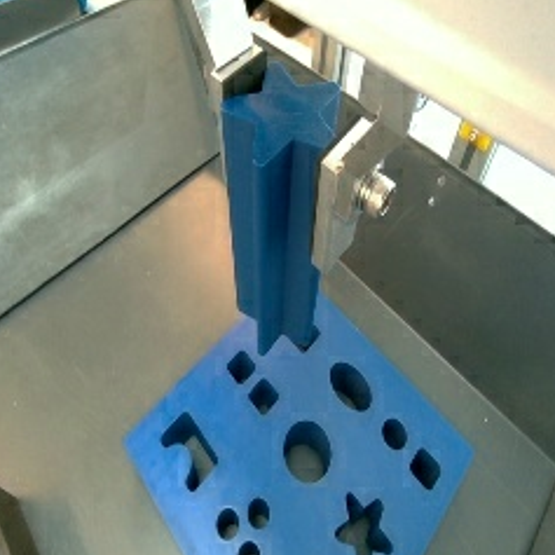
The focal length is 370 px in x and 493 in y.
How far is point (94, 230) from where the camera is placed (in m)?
0.495

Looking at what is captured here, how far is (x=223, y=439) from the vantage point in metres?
0.335

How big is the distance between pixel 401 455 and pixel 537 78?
12.33 inches

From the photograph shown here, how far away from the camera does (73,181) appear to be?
0.479 m

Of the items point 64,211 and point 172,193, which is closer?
point 64,211

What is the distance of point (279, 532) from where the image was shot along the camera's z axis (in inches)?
11.83

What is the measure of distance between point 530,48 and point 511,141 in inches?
0.50

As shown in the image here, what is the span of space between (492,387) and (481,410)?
0.023m

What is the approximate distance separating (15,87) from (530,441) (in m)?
0.662

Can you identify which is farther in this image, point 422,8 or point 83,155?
point 83,155

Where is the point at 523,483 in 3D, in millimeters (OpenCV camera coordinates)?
(250, 157, 376)

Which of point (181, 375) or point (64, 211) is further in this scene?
point (64, 211)

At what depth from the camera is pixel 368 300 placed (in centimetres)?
47.5

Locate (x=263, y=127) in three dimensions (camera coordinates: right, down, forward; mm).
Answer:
(-5, -36, 118)

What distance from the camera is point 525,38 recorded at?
66 mm

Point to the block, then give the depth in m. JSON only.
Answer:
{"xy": [368, 535], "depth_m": 0.328}

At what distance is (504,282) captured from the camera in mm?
361

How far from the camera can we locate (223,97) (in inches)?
4.87
